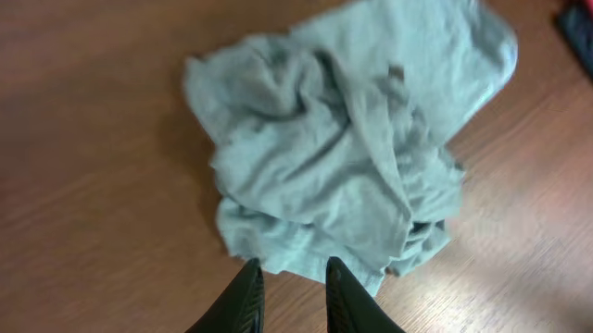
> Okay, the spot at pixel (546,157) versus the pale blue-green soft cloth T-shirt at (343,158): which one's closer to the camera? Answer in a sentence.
Looking at the spot at pixel (546,157) and the pale blue-green soft cloth T-shirt at (343,158), the camera sits closer to the pale blue-green soft cloth T-shirt at (343,158).
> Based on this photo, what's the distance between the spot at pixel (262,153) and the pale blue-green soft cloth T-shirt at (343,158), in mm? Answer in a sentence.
The straight-line distance between the spot at pixel (262,153) and the pale blue-green soft cloth T-shirt at (343,158) is 62 mm.
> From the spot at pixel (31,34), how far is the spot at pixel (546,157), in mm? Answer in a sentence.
The distance from the spot at pixel (31,34) to the spot at pixel (546,157) is 522 mm.
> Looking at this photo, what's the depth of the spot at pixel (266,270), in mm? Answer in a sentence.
Relative to the camera, the spot at pixel (266,270) sits at a depth of 237 mm.
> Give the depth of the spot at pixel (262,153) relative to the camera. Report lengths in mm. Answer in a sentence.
The image puts the spot at pixel (262,153) at a depth of 233 mm.
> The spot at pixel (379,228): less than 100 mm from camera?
No.
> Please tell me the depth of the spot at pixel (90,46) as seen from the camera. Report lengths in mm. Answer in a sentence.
The spot at pixel (90,46) has a depth from the camera of 239 mm.
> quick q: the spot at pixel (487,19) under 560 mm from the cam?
Yes.
